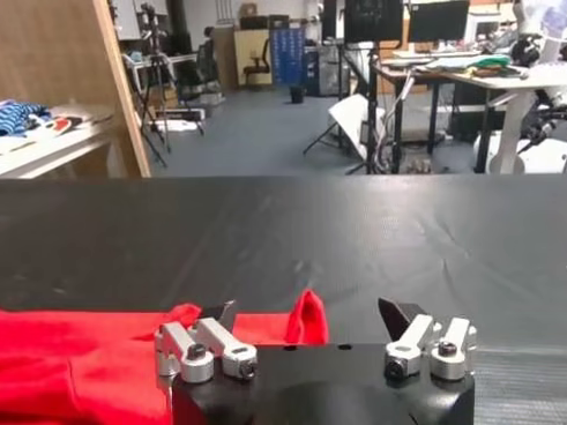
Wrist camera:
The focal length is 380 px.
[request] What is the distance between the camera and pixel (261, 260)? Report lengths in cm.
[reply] 37.6 centimeters
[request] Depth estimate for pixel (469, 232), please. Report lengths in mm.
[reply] 392 millimeters
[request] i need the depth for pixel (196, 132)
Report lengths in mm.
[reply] 4337 millimeters
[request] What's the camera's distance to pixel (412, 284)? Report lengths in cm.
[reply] 32.2 centimeters
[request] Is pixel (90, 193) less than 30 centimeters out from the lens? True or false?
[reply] false
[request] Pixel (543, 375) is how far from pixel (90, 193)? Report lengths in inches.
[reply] 23.0 inches
